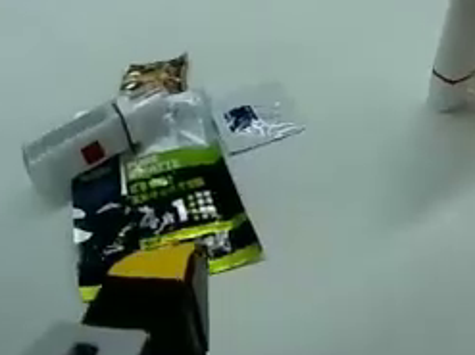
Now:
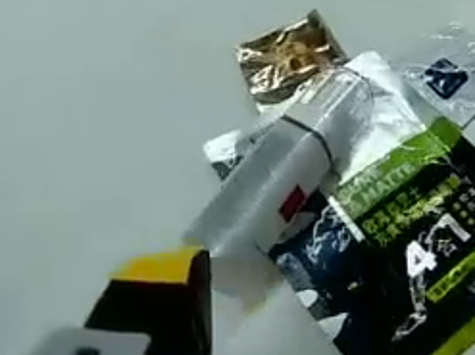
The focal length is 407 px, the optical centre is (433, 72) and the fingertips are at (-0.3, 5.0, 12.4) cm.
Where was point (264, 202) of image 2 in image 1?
[71, 143]
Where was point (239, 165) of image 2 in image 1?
[73, 121]
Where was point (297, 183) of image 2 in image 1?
[96, 140]
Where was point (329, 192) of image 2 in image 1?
[123, 160]
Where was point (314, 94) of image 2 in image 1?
[144, 100]
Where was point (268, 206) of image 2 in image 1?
[72, 146]
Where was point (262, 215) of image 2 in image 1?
[68, 150]
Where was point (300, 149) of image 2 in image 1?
[108, 123]
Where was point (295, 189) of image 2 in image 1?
[93, 143]
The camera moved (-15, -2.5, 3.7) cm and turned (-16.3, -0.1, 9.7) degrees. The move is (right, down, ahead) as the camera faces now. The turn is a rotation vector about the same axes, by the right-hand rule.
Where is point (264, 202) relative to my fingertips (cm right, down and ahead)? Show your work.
Match in image 1: (71, 143)
Lens distortion: too large to triangulate
Estimated depth ≈ 15.2 cm
Right of the camera ≈ -7.0 cm
Down from the camera ≈ 5.4 cm
From the fingertips = (right, down, depth) - fingertips = (-7.0, 5.4, 15.2) - (-0.3, 5.0, 12.4) = (-6.7, 0.4, 2.8) cm
Between the fingers? no
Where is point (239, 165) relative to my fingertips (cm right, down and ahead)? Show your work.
Match in image 1: (73, 121)
Lens distortion: too large to triangulate
Estimated depth ≈ 16.1 cm
Right of the camera ≈ -8.5 cm
Down from the camera ≈ 4.1 cm
From the fingertips = (right, down, depth) - fingertips = (-8.5, 4.1, 16.1) - (-0.3, 5.0, 12.4) = (-8.2, -0.9, 3.7) cm
Between the fingers? no
